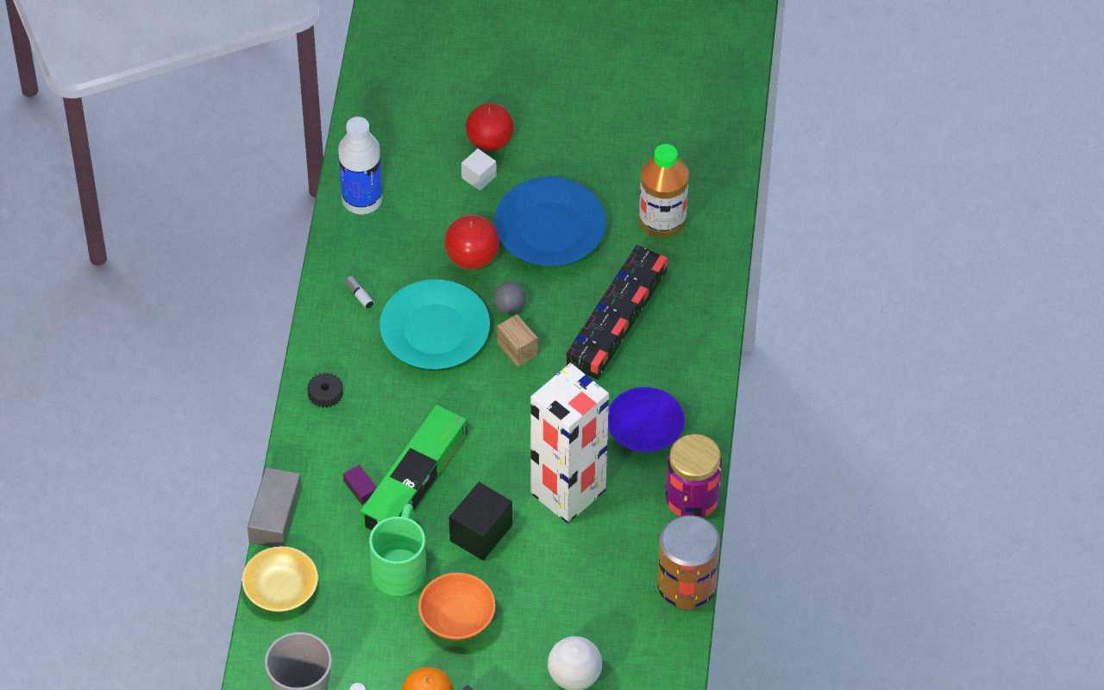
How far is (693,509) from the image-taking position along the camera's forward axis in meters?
4.55

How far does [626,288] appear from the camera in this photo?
4743mm

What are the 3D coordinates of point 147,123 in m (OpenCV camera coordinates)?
(-0.680, -0.372, 6.061)

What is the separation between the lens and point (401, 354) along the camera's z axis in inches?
185.14

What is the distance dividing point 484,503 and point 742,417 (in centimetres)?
126.9

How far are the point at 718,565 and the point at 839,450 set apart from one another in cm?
125.3

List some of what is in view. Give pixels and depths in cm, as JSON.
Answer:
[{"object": "bowl", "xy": [456, 605], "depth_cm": 449.5}, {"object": "block", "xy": [274, 507], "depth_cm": 453.5}]

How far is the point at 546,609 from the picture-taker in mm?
4498

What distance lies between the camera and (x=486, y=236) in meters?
4.75

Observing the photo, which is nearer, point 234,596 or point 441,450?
point 441,450

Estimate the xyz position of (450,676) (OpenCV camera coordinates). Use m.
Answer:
(-0.125, 0.408, 4.441)

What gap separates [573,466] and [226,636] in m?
1.18

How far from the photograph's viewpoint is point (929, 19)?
6203mm

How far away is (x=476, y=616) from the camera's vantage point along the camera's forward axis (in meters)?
4.49

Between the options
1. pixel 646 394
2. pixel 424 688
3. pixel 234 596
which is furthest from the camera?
pixel 234 596

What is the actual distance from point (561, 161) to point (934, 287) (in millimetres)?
1157

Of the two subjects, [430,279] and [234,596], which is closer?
[430,279]

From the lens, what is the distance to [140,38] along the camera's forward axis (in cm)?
557.1
